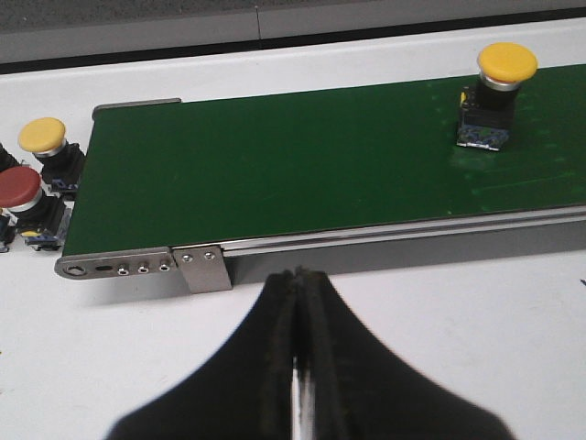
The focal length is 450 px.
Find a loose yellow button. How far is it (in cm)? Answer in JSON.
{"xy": [43, 137], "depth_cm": 37.4}
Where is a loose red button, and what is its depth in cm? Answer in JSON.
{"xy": [20, 189], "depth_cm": 34.1}
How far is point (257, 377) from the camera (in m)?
0.071
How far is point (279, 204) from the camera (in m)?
0.333
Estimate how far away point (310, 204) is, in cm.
33.2
